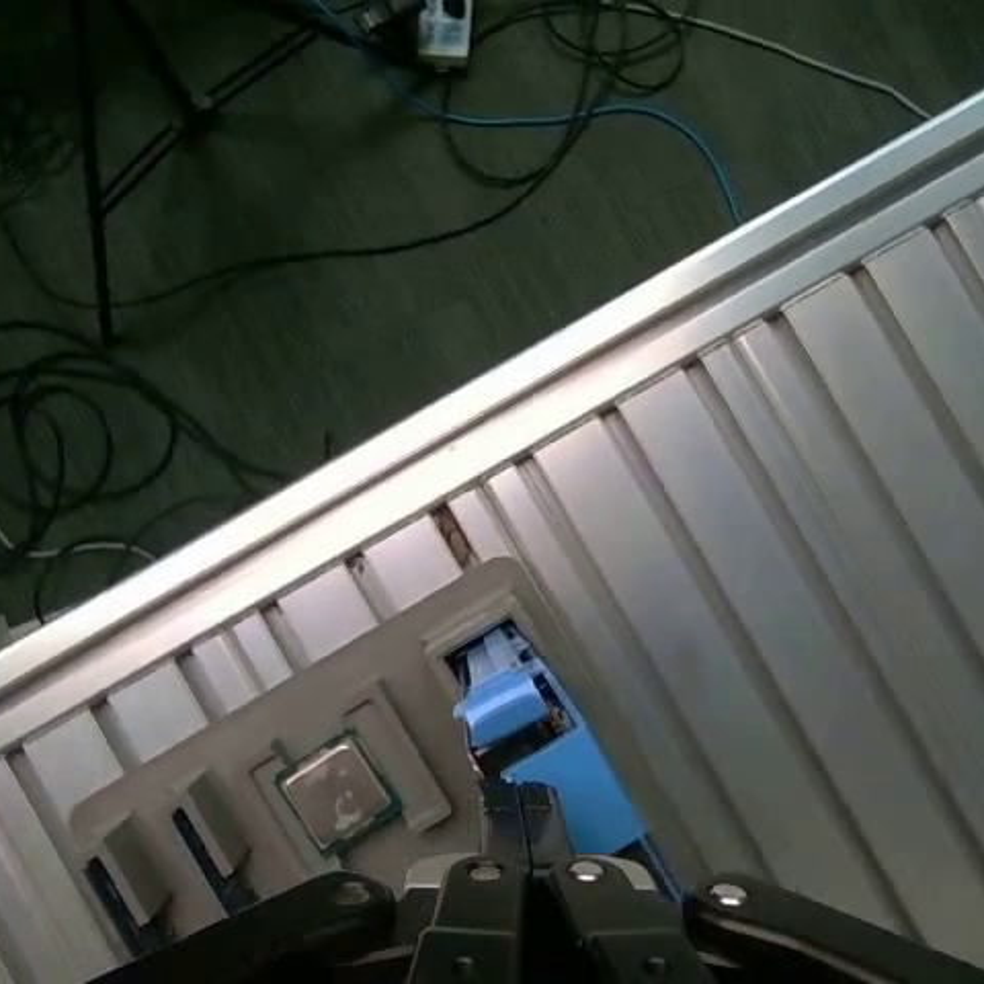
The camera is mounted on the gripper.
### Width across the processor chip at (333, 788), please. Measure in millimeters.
35

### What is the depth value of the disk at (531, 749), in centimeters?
17.2

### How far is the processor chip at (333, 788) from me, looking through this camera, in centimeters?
30.8

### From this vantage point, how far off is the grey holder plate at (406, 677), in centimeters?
32.2

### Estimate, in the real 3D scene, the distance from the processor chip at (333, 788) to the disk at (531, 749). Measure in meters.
0.161

